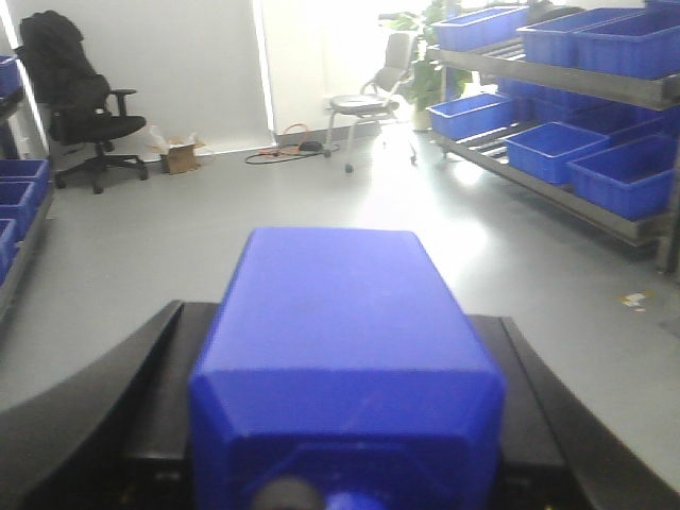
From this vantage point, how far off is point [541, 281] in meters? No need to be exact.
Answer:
2.1 m.
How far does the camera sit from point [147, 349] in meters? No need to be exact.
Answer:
0.1 m.
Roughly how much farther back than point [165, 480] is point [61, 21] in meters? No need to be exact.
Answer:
3.4 m.
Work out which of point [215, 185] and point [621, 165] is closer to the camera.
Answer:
Point [621, 165].
